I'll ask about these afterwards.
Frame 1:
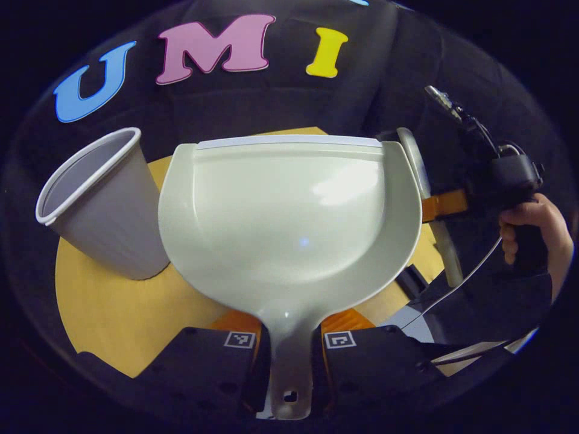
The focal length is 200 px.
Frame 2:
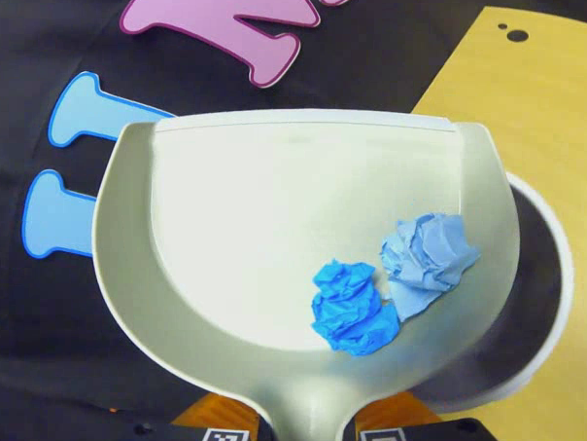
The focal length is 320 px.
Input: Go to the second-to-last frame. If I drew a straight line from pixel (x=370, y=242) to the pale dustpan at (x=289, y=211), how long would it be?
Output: 0.066 meters
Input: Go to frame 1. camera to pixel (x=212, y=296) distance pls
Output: 0.098 meters
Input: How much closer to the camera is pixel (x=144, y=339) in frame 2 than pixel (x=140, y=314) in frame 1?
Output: 0.058 meters
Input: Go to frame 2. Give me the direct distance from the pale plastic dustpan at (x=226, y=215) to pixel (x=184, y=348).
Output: 0.069 meters
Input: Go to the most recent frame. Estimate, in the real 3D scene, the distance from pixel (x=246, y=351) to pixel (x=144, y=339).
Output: 0.046 meters
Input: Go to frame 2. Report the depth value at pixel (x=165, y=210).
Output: 0.142 meters
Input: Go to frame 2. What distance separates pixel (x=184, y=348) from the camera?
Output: 0.109 meters
